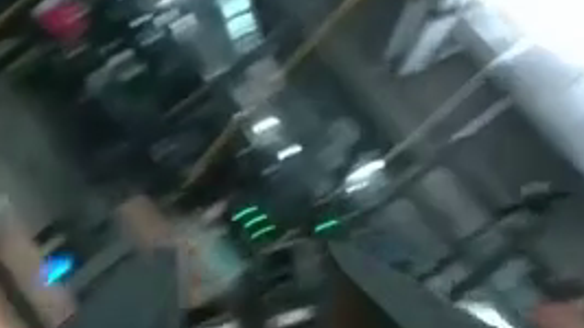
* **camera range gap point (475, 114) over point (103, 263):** 2.3 metres
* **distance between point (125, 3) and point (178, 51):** 0.5 metres
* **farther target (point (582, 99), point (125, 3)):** Point (125, 3)
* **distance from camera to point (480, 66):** 4.5 metres
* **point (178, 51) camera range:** 4.7 metres
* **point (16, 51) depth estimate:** 4.7 metres
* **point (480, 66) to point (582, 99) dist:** 0.7 metres
